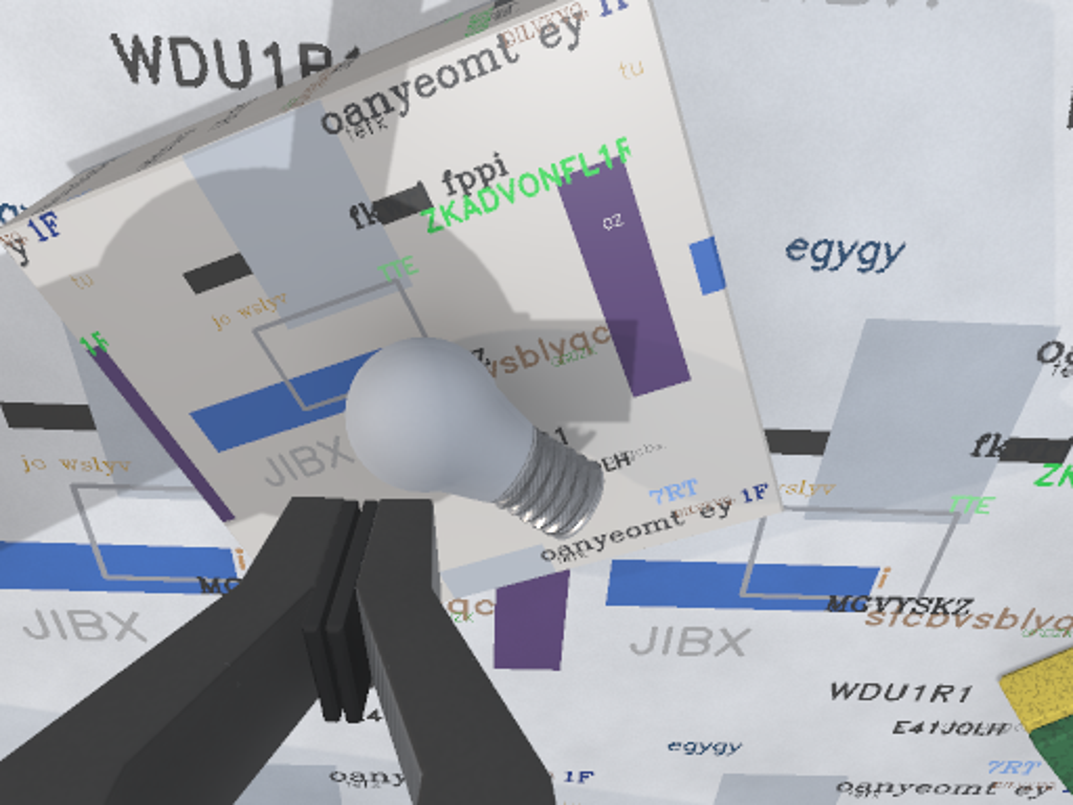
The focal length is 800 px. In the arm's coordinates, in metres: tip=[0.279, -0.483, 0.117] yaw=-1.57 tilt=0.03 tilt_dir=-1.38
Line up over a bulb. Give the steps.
Bulb: pixel (464, 437)
Spot straight below the gripper: (388, 463)
Gap right in the image ~ 0.013 m
Gap up in the image ~ 0.004 m
Image right, in the arm's axes = (cos(yaw), sin(yaw)) = (cos(-1.57), sin(-1.57)) = (0.001, -1.000)
Image up, in the arm's axes = (-sin(yaw), cos(yaw)) = (1.000, 0.001)
Move = gap right * image right + gap up * image up = 0.013 * (0.001, -1.000) + 0.004 * (1.000, 0.001) = (0.004, -0.013) m
Target = tip + move = (0.279, -0.483) + (0.004, -0.013) = (0.283, -0.496) m
Distance to move = sqrt(0.004**2 + (-0.013)**2) = 0.014 m
Lined up before the move (within 0.02 m)? 0.014 < 0.02, so yes
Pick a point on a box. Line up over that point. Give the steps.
Box: pixel (441, 227)
Spot straight below the gripper: (388, 463)
Gap right in the image ~ 0.008 m
Gap up in the image ~ 0.030 m
Image right, in the arm's axes = (cos(yaw), sin(yaw)) = (cos(-1.57), sin(-1.57)) = (0.001, -1.000)
Image up, in the arm's axes = (-sin(yaw), cos(yaw)) = (1.000, 0.001)
Move = gap right * image right + gap up * image up = 0.008 * (0.001, -1.000) + 0.030 * (1.000, 0.001) = (0.030, -0.008) m
Target = tip + move = (0.279, -0.483) + (0.030, -0.008) = (0.309, -0.491) m
Distance to move = sqrt(0.030**2 + (-0.008)**2) = 0.031 m
Lined up before the move (within 0.02 m)? 0.031 >= 0.02, so no
